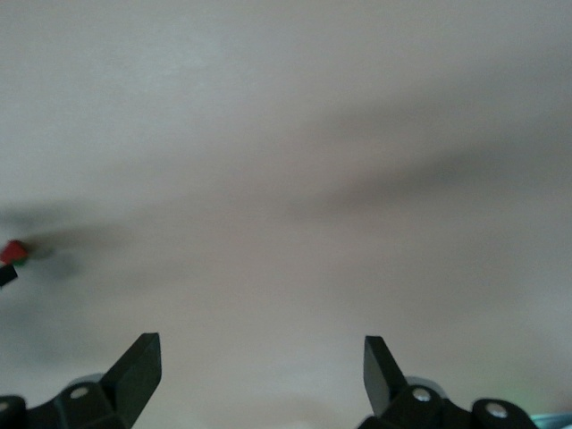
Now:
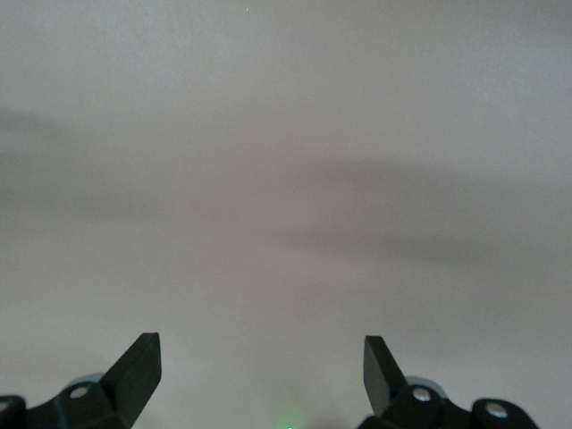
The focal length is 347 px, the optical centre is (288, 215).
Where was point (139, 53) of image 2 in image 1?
[252, 70]
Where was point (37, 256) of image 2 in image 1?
[218, 316]
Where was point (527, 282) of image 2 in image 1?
out of view
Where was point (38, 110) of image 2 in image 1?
[175, 174]
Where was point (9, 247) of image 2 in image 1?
[191, 316]
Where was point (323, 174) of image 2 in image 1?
[499, 113]
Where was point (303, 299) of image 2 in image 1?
[513, 267]
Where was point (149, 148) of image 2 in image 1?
[293, 167]
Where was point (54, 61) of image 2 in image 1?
[174, 119]
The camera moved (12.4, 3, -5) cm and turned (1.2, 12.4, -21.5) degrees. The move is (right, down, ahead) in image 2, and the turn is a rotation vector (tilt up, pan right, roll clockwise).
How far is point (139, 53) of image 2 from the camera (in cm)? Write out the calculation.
In image 1: (252, 70)
Lens distortion: small
Corrected for the turn = (252, 70) rotated by (-1.2, -12.4, 21.5) degrees = (233, 57)
Shift in x = 233 - 139 = 94 px
Pixels from centre = 233 - 288 = -55 px
Depth = (focal length * move right - pixels from centre * move ahead) / shift = (347 * 12.4 - (-55) * (-5)) / 94 = (4302.8 - 275) / 94 = 4027.8 / 94 = 42.8 cm
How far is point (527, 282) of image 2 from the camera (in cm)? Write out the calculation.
In image 1: out of view, so can't triangulate
Estimated depth ≈ 53.5 cm
